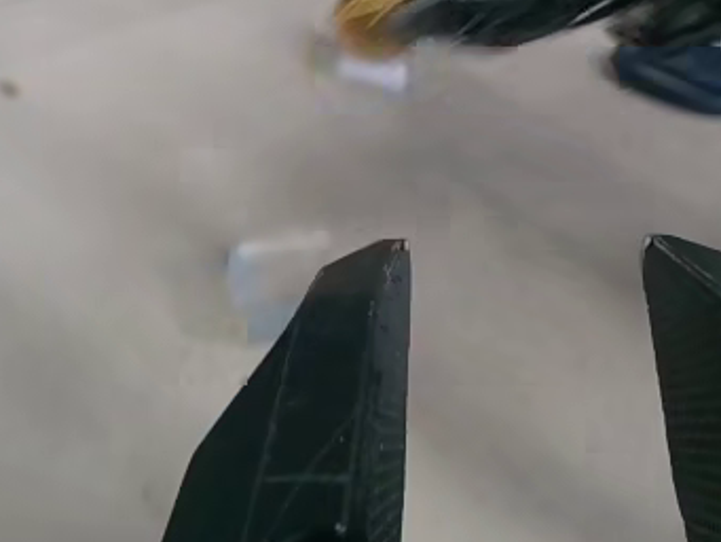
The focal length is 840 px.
range to the spot at (400, 416) (centimeters):
8.6
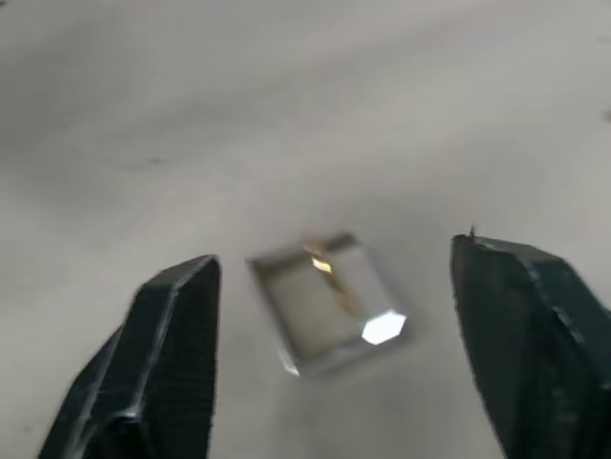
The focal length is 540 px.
range to the spot at (232, 164) (centimeters):
17.1
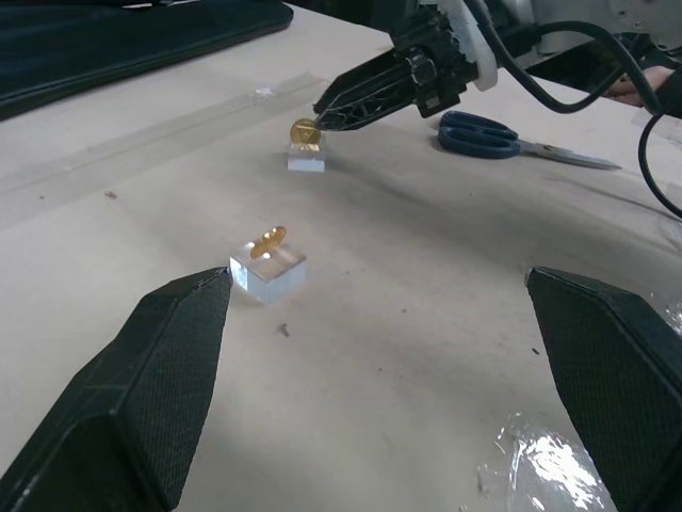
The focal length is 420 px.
range to the spot at (262, 428) (centimeters):
16.9
